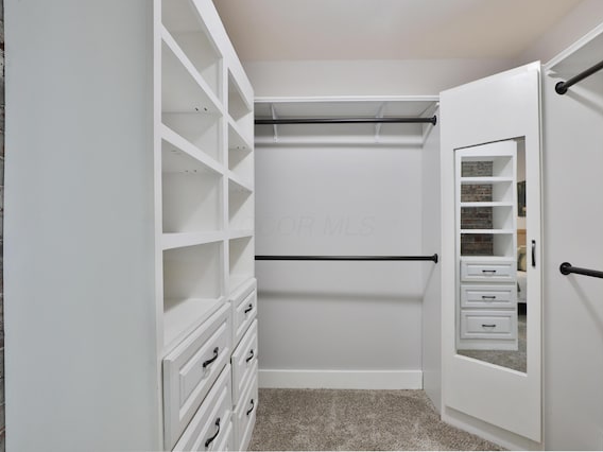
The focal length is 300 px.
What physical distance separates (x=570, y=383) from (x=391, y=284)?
42.8 inches

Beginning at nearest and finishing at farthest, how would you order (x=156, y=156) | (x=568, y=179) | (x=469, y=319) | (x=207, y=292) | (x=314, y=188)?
(x=156, y=156) < (x=207, y=292) < (x=568, y=179) < (x=469, y=319) < (x=314, y=188)

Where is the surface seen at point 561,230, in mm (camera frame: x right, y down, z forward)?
(1350, 24, 1514)

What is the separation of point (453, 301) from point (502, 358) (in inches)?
15.1

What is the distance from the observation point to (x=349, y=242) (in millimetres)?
2261

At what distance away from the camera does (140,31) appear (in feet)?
2.33

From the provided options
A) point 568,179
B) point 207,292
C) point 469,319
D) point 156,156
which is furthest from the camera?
point 469,319

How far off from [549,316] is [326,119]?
5.91 feet

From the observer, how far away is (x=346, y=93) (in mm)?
2234

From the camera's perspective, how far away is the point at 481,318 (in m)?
1.78

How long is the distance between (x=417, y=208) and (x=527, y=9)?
4.30 feet

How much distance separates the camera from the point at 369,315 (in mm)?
2265

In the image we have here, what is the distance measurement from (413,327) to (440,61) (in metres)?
2.01

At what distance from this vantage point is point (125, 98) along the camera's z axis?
72 centimetres

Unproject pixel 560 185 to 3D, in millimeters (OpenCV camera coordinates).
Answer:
(1342, -212, 1511)

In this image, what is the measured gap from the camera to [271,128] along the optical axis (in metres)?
2.23

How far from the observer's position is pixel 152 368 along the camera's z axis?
735 mm

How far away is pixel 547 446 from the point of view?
1.57 metres

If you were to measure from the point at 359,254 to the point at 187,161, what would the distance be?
1.56 metres

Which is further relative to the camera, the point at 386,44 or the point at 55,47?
the point at 386,44

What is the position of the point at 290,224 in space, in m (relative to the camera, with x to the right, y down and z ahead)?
(-0.08, -0.01, 2.27)

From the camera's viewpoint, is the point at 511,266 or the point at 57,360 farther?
the point at 511,266

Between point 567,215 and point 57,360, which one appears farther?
point 567,215
